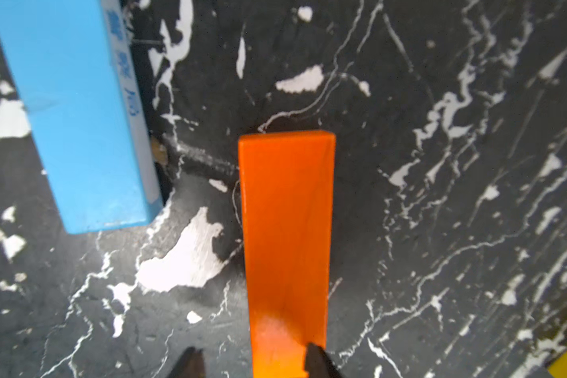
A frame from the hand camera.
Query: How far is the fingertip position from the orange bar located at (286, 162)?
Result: 65 millimetres
